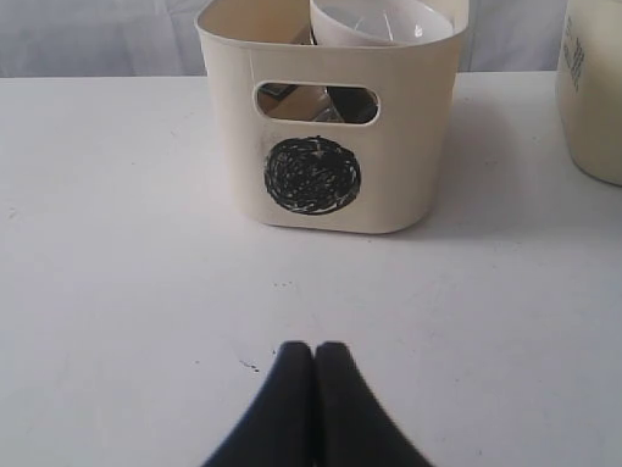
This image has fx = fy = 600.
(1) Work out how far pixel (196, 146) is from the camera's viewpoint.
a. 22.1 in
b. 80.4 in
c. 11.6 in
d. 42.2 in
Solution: a. 22.1 in
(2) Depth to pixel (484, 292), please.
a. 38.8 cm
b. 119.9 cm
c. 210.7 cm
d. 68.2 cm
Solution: a. 38.8 cm
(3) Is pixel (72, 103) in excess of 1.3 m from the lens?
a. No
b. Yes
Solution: a. No
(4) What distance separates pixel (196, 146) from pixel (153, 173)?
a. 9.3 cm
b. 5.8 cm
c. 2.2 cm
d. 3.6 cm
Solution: b. 5.8 cm
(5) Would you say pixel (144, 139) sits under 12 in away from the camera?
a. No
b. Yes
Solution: a. No
